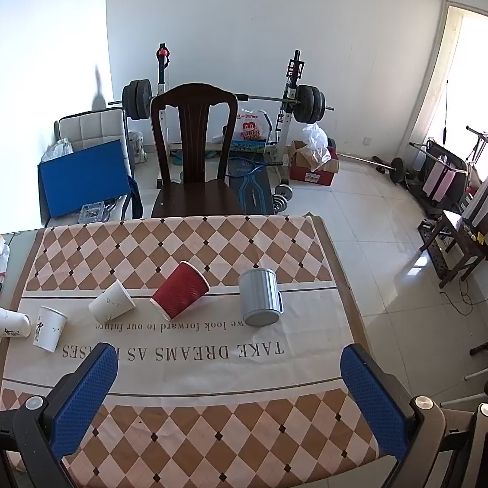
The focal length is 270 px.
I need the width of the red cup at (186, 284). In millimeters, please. Best guess: 76 millimeters.
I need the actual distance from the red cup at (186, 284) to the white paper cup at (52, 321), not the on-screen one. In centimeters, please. My estimate is 32.1 centimeters.
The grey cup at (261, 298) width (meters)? Approximately 0.086 meters.
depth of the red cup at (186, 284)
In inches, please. Roughly 21.9 inches.
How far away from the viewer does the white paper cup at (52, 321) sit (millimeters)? Looks like 490 millimeters.
